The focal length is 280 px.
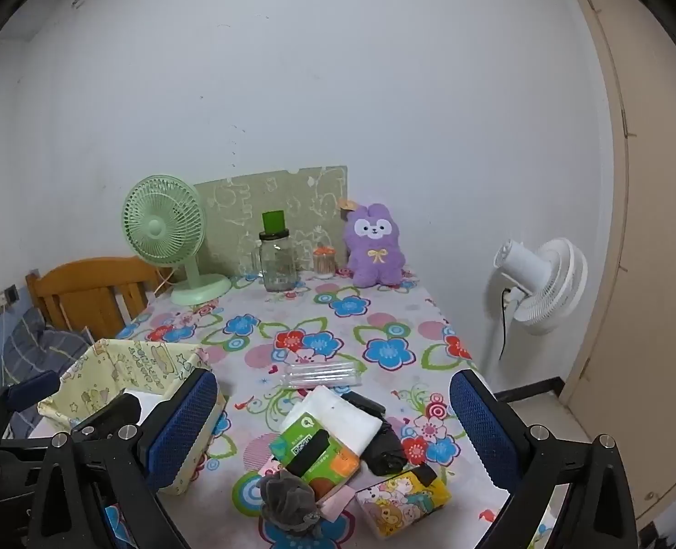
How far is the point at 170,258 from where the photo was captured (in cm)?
56.0

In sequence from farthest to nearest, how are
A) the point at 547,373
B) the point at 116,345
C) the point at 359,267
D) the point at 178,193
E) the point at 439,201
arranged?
the point at 547,373 → the point at 439,201 → the point at 359,267 → the point at 178,193 → the point at 116,345

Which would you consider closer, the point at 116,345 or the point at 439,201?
the point at 116,345

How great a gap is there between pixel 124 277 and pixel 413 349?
0.902m

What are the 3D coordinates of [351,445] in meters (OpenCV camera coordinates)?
(0.013, 0.155, 0.223)

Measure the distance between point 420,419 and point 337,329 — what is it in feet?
0.775

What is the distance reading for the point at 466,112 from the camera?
650 millimetres

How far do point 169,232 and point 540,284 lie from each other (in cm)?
91.3

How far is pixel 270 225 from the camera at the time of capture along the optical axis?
0.626m

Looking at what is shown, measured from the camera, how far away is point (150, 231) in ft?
1.657

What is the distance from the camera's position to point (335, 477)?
0.189 metres

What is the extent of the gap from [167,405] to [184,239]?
562 mm

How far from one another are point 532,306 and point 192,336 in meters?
0.820

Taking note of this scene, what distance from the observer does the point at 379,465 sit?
8.42 inches

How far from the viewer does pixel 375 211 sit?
0.712m

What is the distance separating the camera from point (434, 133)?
67.6 centimetres

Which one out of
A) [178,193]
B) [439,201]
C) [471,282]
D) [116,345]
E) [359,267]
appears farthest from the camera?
[471,282]

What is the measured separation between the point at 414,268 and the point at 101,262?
41.06 inches

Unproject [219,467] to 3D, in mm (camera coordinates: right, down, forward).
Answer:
(-127, 205, 230)

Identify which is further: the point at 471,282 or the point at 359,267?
the point at 471,282

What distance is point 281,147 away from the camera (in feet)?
2.244

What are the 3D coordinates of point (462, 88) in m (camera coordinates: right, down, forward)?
(0.356, -0.540, 0.623)

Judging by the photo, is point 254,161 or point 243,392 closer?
point 243,392
